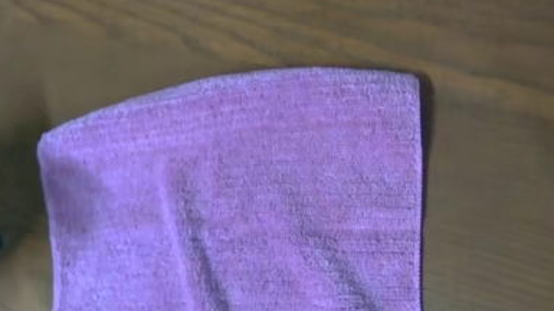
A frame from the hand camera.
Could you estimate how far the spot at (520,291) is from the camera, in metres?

Depth: 0.264 m.

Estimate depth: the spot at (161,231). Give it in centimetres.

About 35.5 cm from the camera.

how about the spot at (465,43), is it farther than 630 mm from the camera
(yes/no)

No

